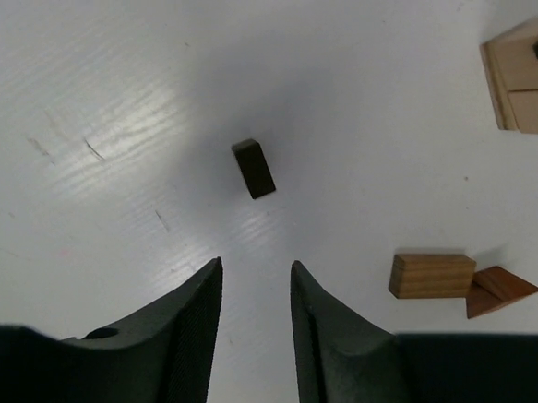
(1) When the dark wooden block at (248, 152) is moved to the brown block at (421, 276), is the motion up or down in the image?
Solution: Down
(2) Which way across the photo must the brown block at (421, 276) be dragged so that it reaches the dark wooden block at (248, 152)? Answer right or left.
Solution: Left
